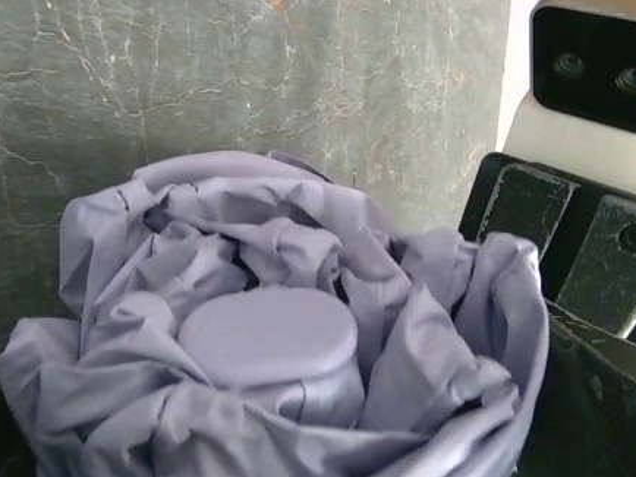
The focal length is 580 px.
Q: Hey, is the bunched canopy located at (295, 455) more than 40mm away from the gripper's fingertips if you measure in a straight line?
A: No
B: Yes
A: B
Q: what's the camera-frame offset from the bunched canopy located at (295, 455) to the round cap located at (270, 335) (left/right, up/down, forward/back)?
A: Left: 5mm, up: 13mm, forward: 14mm
